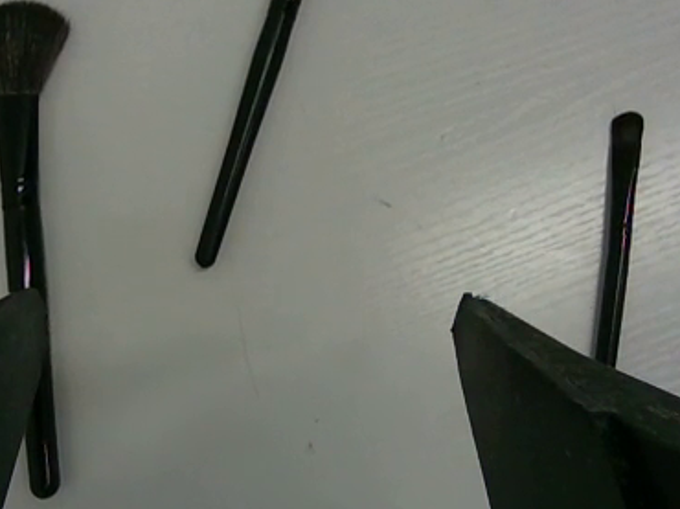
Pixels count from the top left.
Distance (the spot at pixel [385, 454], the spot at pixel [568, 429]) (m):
0.176
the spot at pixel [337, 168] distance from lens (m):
0.274
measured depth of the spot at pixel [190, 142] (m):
0.275
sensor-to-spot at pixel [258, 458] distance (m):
0.264
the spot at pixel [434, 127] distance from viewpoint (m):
0.276
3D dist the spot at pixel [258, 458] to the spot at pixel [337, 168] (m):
0.111
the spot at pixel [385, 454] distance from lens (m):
0.264
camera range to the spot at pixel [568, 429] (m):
0.095
